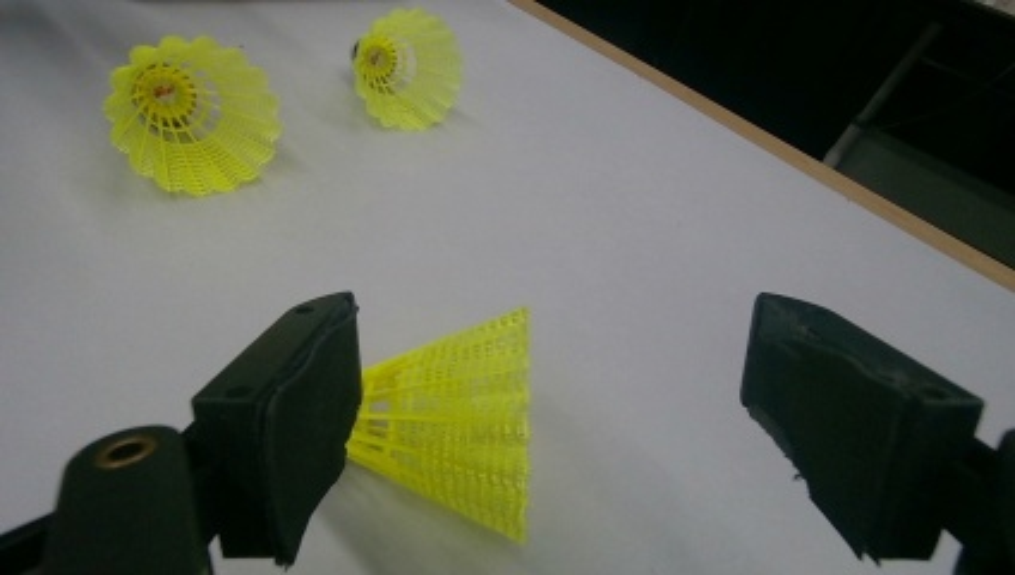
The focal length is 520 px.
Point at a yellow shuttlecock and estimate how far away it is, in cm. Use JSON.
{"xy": [192, 101], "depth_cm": 24.7}
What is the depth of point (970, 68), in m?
1.288
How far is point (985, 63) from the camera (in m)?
1.275
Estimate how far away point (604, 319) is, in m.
0.231
